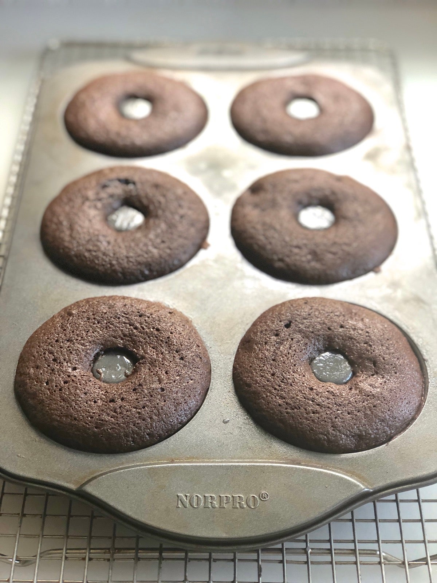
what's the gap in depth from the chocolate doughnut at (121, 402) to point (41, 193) approx. 7.8cm
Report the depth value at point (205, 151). approx. 49.4cm
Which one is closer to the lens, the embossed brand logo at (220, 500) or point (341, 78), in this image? the embossed brand logo at (220, 500)
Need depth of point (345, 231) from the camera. approx. 45.0cm
